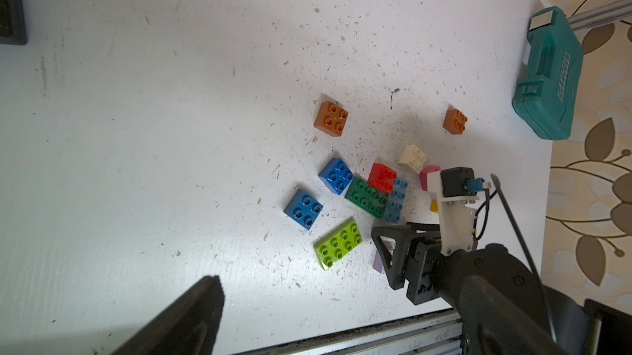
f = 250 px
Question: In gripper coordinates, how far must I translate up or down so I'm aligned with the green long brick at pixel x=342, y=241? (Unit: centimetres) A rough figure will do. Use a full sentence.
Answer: The up/down offset of the green long brick at pixel x=342, y=241 from the tool axis, in the tool frame, is 16 cm down.

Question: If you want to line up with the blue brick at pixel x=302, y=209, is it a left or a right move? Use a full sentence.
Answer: With the gripper as reference, the blue brick at pixel x=302, y=209 sits to the left.

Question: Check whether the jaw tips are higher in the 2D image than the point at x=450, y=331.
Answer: Yes.

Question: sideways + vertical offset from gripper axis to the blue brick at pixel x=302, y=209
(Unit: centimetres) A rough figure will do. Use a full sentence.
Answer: Aligning the claw with the blue brick at pixel x=302, y=209 in the tool frame takes 4 cm left and 10 cm down.

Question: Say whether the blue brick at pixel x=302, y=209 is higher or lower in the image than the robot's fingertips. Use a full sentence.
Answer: The blue brick at pixel x=302, y=209 is higher in the image.

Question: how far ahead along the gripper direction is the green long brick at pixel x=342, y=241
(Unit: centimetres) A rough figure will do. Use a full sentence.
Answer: The approach depth from the fingertips to the green long brick at pixel x=342, y=241 is about 18 cm.

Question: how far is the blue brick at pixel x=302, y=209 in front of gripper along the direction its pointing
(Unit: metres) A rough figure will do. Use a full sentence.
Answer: The remaining forward travel before the fingers are even with the blue brick at pixel x=302, y=209 is 0.16 m.

